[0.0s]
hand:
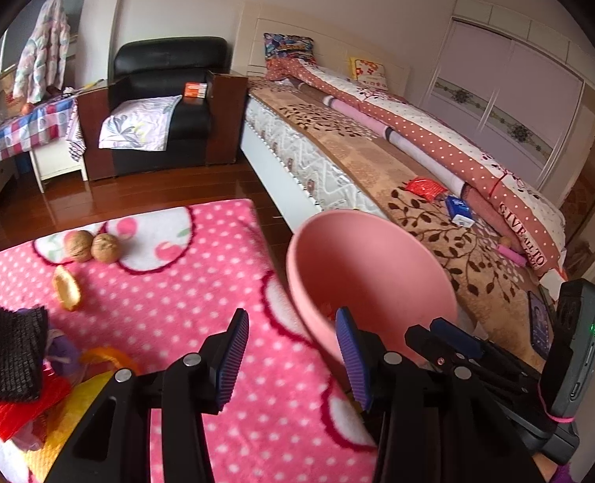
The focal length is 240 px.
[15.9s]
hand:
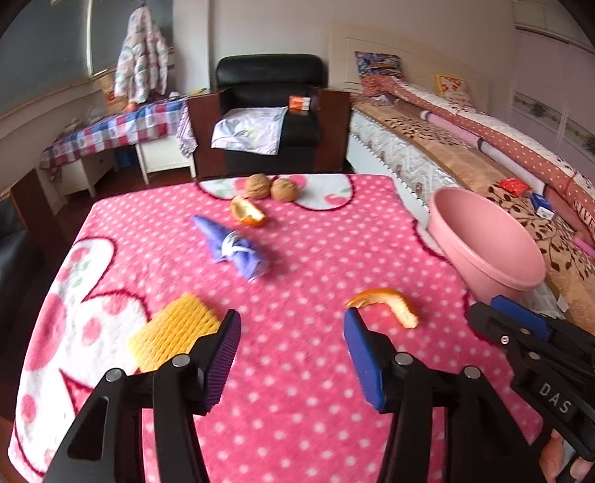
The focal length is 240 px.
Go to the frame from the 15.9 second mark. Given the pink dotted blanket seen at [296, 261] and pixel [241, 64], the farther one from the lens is pixel [241, 64].
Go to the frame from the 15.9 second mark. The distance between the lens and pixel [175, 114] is 44.3 in.
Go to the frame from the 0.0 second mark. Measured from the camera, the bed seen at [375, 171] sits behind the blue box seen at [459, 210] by 4.3 in.
